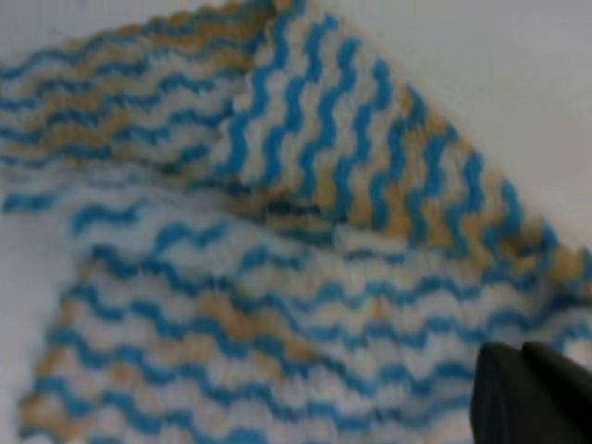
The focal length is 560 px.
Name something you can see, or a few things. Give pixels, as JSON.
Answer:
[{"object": "rag", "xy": [277, 250]}]

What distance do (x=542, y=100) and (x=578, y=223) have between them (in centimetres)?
5.8

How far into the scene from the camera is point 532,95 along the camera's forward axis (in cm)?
25.4

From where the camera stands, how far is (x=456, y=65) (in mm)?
255

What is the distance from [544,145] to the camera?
24.8 centimetres

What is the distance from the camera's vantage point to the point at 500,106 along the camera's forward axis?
25.2 centimetres

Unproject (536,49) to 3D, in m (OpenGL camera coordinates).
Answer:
(0.115, 0.087, -0.261)

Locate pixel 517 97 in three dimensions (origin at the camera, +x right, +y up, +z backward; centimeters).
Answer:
(10.4, 6.3, -25.4)

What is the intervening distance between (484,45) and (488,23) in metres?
0.012

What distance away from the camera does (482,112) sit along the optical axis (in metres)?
0.251

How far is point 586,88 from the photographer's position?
0.256 meters

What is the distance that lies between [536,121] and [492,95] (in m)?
0.022

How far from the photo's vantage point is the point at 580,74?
0.846ft

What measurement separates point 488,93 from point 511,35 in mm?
32

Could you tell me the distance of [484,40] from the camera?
260 millimetres
